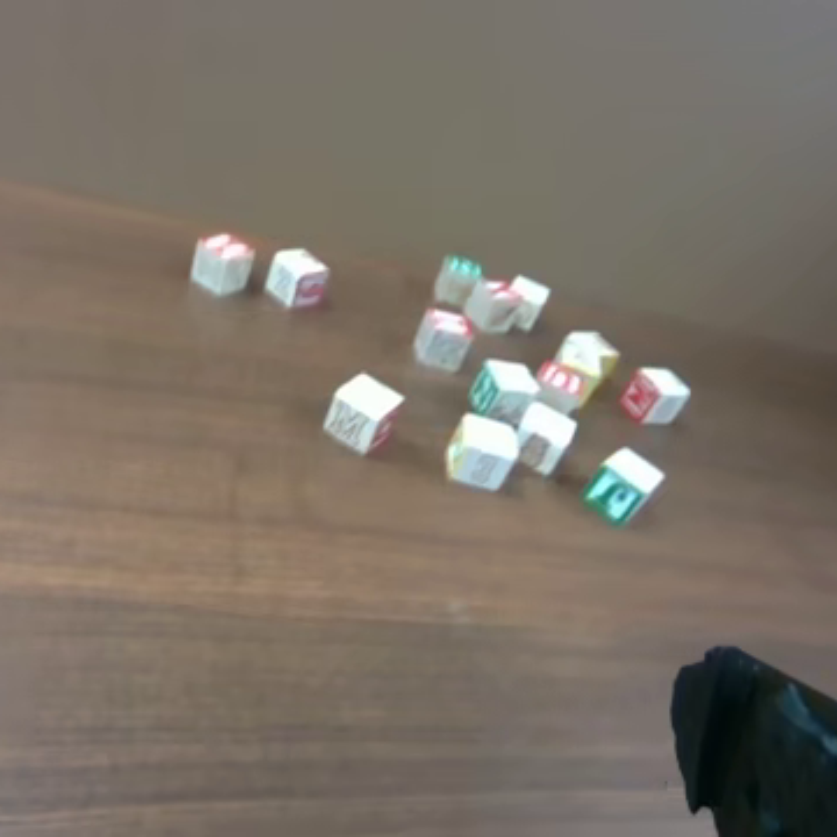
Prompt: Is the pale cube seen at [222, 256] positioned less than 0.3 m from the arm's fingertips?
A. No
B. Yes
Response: A

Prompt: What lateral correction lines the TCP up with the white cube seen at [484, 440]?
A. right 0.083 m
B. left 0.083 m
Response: A

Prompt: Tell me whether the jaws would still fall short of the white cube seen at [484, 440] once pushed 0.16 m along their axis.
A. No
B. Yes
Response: B

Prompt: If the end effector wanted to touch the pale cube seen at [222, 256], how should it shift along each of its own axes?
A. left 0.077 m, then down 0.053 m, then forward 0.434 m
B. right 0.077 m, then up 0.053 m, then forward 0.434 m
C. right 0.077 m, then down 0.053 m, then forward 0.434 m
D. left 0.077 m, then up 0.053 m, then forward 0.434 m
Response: A

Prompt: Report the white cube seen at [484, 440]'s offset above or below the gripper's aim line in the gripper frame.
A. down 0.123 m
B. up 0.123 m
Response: A

